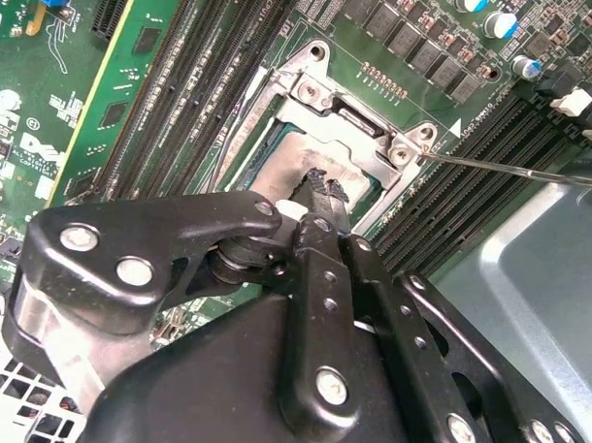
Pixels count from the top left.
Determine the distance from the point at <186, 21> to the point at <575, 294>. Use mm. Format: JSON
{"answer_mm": 177}
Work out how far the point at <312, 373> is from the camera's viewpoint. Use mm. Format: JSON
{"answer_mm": 62}
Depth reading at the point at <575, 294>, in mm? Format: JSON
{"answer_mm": 147}
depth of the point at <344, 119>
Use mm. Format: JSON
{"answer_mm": 152}
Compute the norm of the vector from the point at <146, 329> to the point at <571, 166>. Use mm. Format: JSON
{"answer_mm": 185}
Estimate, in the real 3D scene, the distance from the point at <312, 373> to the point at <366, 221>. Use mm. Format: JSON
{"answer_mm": 126}
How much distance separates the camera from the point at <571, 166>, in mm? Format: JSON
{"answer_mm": 170}
